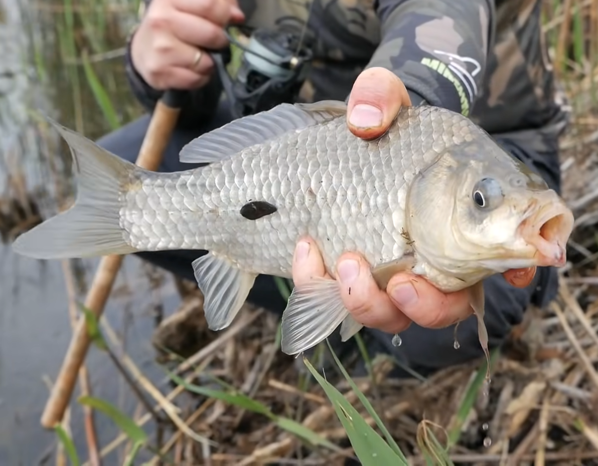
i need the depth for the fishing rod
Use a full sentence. The fishing rod has a depth from the camera of 93 cm.
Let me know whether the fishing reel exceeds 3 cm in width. yes
